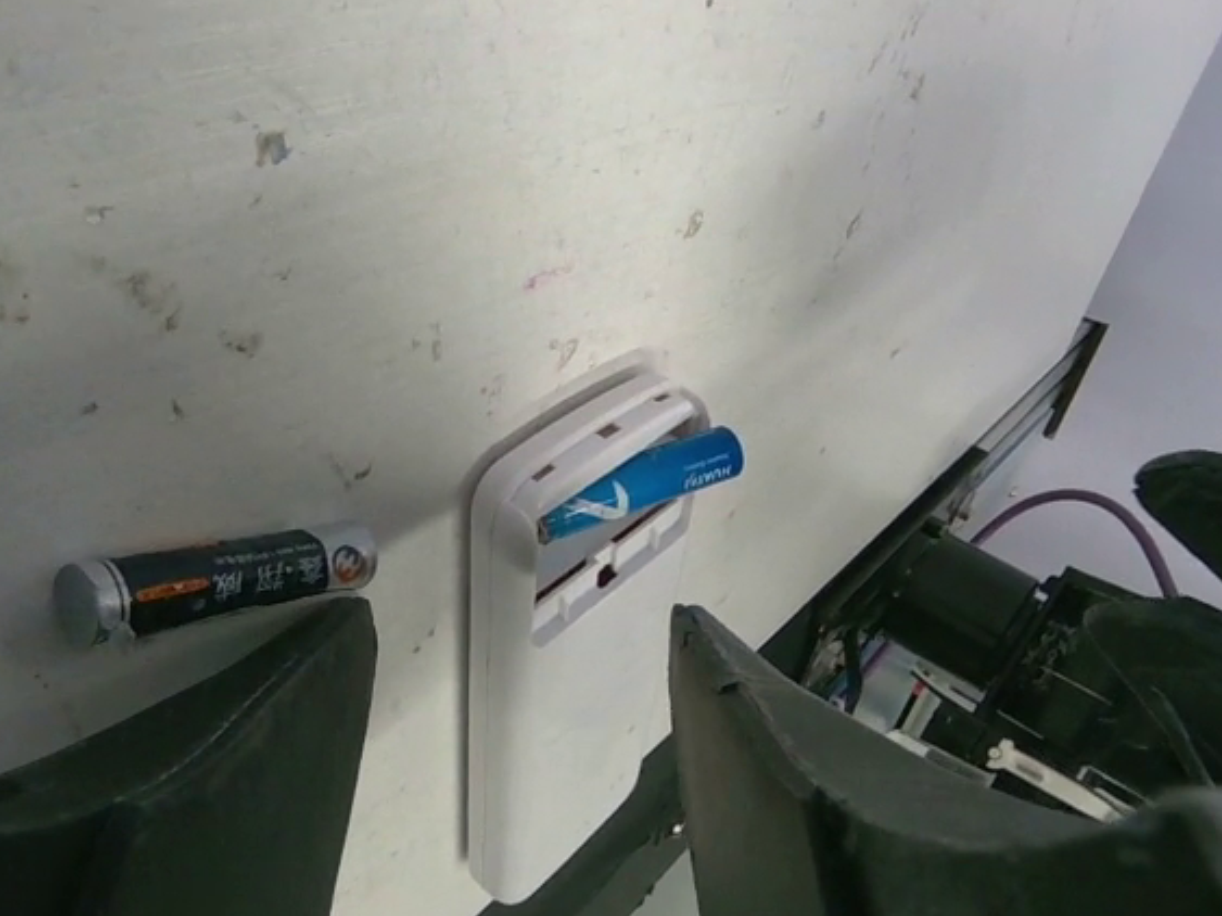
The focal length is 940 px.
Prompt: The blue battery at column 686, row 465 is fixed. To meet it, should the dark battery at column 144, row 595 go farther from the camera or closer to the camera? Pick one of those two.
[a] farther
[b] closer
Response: [a] farther

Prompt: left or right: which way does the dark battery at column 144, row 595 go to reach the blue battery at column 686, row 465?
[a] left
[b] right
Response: [b] right

